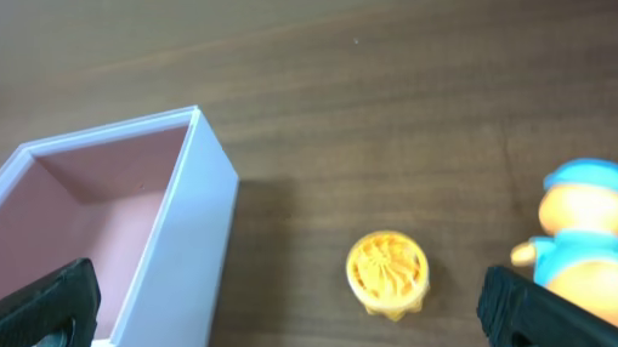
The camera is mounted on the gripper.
Input: How far off are the gripper fingertips from the blue hat? I need it in cm.
Output: 22.3 cm, roughly.
Input: In the direction the gripper is pointing, how far off is the yellow disc? I need it in cm.
Output: About 12.0 cm along the axis.
Input: is the gripper right of the yellow disc
Write 1 for yes and 0 for no.
Output: 0
